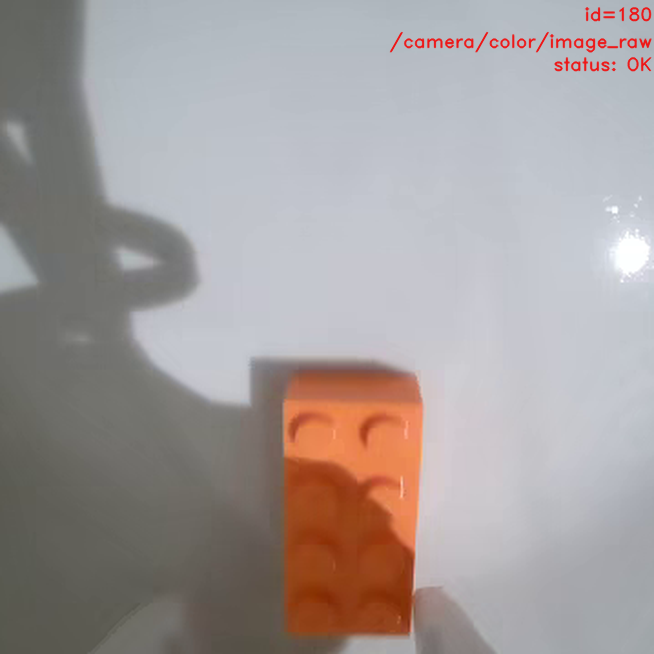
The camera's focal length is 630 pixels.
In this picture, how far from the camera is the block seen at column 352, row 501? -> 3.4 inches
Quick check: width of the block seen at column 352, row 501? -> 0.7 inches
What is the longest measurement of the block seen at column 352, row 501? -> 1.5 inches
